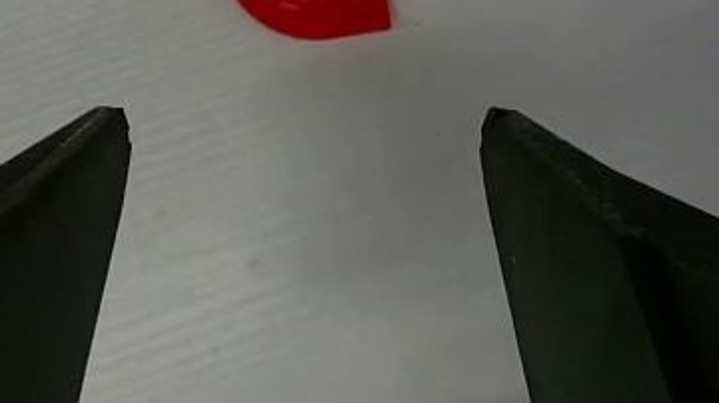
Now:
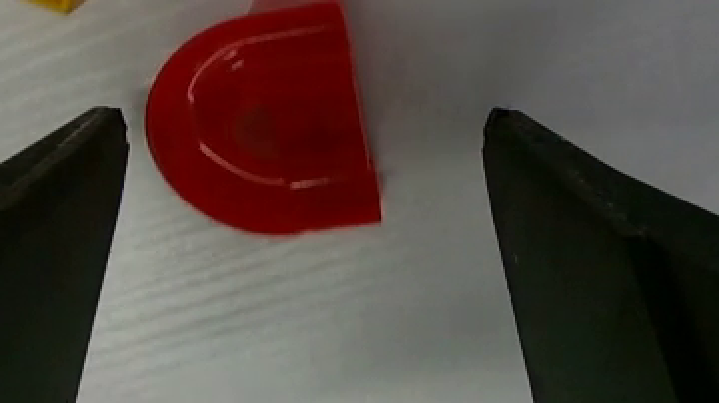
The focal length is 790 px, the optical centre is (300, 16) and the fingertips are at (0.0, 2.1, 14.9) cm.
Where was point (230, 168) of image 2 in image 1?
out of view
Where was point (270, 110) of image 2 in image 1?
out of view
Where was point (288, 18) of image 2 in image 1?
out of view
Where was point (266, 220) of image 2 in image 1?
[304, 26]
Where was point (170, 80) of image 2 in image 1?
out of view
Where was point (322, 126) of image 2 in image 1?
out of view
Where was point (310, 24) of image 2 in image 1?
out of view
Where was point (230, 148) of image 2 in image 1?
out of view
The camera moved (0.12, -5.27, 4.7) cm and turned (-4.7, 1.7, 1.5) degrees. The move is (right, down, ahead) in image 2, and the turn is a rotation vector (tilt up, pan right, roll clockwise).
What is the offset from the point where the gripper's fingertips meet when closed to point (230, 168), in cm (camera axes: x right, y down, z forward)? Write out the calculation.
In image 1: out of view, so can't triangulate
Depth: about 14.6 cm
Right of the camera = (x - centre x) * depth / focal length = (230 - 300) * 14.6 / 790 = -1.3 cm
Down from the camera = (y - centre y) * depth / focal length = (168 - 16) * 14.6 / 790 = 2.8 cm
Offset = (right, down, depth) - fingertips = (-1.3, 2.8, 14.6) - (0.0, 2.1, 14.9) = (-1.3, 0.7, -0.3) cm
Is that point where the fingertips would close? yes
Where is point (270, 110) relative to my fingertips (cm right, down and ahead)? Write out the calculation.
In image 1: out of view, so can't triangulate
Depth: about 14.0 cm
Right of the camera = (x - centre x) * depth / focal length = (270 - 300) * 14.0 / 790 = -0.5 cm
Down from the camera = (y - centre y) * depth / focal length = (110 - 16) * 14.0 / 790 = 1.7 cm
Offset = (right, down, depth) - fingertips = (-0.5, 1.7, 14.0) - (0.0, 2.1, 14.9) = (-0.5, -0.4, -0.9) cm
Is that point where the fingertips would close? yes
